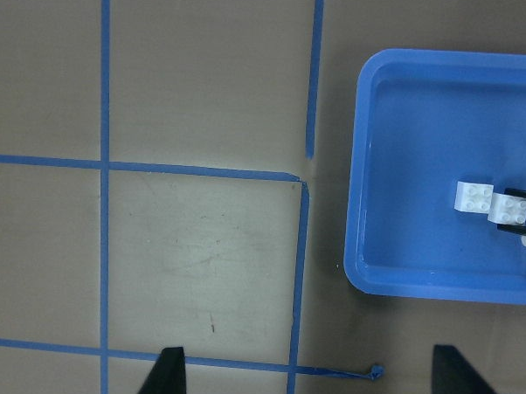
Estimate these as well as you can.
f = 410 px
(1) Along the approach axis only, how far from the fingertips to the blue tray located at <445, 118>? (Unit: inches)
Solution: 12.2
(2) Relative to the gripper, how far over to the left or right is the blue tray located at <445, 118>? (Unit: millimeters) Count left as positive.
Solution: -171
